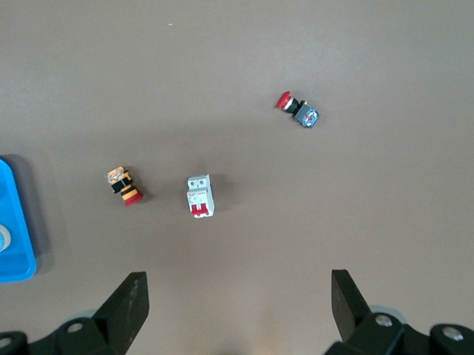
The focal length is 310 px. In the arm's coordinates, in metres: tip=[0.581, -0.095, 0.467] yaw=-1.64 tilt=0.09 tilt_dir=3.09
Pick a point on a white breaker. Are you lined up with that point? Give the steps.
White breaker: at (199, 197)
Going straight down, the gripper lands at: (252, 145)
Offset right in the image ≈ -0.096 m
Offset up in the image ≈ -0.085 m
Image right, in the arm's axes = (cos(yaw), sin(yaw)) = (cos(-1.64), sin(-1.64)) = (-0.069, -0.998)
Image up, in the arm's axes = (-sin(yaw), cos(yaw)) = (0.998, -0.069)
Move = offset right × image right + offset up × image up = -0.096 × (-0.069, -0.998) + (-0.085) × (0.998, -0.069) = (-0.078, 0.102) m
Goal = tip + move = (0.581, -0.095) + (-0.078, 0.102) = (0.503, 0.007) m
Length of the move = √((-0.078)² + 0.102²) = 0.128 m
Lined up (within 0.02 m)? 0.128 ≥ 0.02, so no
